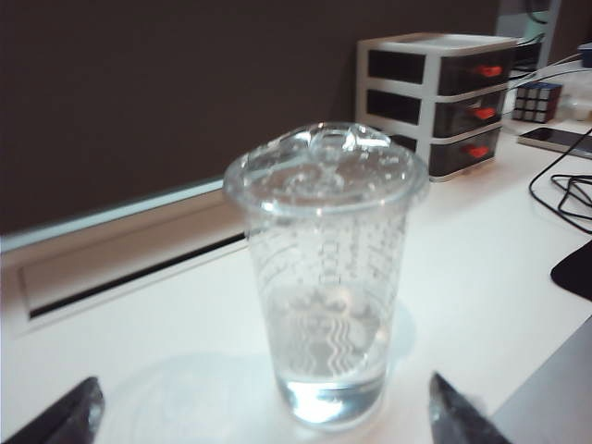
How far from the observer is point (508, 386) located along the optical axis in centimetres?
25.9

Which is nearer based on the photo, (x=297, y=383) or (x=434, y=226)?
(x=297, y=383)

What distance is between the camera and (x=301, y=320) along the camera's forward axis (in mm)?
196

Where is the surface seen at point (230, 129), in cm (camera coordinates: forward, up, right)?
(52.6, 11.7, -9.2)

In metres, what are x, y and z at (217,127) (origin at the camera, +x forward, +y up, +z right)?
(0.515, 0.118, -0.105)

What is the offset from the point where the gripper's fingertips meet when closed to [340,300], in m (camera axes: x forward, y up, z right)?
(0.094, 0.003, 0.026)

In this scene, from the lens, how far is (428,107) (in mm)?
505

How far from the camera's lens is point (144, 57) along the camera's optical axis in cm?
43.7

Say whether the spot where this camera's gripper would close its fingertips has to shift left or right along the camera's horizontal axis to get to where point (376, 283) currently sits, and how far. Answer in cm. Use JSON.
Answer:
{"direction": "right", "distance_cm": 4.2}

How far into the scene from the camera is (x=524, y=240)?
16.01 inches

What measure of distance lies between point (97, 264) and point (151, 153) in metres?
0.144

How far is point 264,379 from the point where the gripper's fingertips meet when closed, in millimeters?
189

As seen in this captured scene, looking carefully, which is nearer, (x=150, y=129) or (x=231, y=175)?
(x=231, y=175)

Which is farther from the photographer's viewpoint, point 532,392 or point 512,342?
point 512,342

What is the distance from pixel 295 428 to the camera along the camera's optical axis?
24.0 centimetres

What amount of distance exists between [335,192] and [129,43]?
0.353 m

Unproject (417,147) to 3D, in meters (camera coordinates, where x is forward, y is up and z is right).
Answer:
(0.538, 0.097, 0.146)

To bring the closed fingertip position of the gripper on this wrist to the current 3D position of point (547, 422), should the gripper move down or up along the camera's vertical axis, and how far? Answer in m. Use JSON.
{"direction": "down", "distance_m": 0.062}

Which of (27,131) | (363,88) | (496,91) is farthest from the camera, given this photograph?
(363,88)

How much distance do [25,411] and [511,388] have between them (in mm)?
299

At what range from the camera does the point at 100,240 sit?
44.3 cm

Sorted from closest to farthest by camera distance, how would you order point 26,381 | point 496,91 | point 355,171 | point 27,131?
point 355,171 → point 26,381 → point 27,131 → point 496,91

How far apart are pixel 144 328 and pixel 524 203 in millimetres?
411

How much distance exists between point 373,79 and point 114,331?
44.2 centimetres

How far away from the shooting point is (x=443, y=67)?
477 mm

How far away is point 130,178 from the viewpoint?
0.480 metres

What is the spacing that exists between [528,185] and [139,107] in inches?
18.19
